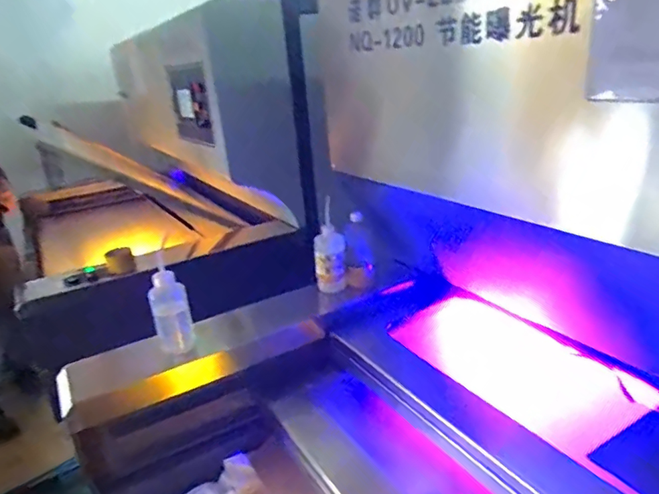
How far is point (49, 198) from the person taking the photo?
2397 mm

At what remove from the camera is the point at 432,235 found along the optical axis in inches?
50.90

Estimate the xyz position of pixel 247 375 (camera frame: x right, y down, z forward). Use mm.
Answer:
(-176, 277, 1090)

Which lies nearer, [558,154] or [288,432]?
[288,432]

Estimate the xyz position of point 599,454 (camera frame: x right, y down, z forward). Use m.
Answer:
(0.427, 0.330, 0.806)

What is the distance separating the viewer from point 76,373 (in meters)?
1.016

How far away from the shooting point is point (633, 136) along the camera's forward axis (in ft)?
7.576

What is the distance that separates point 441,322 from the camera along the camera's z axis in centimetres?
124.7

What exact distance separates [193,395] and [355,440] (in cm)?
36.5

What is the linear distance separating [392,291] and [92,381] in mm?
714

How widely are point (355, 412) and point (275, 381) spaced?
0.187 metres

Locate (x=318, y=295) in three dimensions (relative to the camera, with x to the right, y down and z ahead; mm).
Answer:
(-28, 123, 1285)

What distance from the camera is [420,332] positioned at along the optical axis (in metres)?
1.230

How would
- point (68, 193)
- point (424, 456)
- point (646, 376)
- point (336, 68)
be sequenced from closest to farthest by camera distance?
point (646, 376)
point (424, 456)
point (336, 68)
point (68, 193)

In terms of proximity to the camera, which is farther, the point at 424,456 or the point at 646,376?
the point at 424,456

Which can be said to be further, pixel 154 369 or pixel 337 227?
pixel 337 227

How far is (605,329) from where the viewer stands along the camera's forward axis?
3.558 feet

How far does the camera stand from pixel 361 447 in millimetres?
1122

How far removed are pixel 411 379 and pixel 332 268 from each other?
1.073ft

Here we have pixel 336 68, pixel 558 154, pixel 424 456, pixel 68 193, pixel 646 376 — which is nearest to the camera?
pixel 646 376

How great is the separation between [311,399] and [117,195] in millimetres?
1732

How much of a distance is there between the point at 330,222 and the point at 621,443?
72.4 cm

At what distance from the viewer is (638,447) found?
819 mm
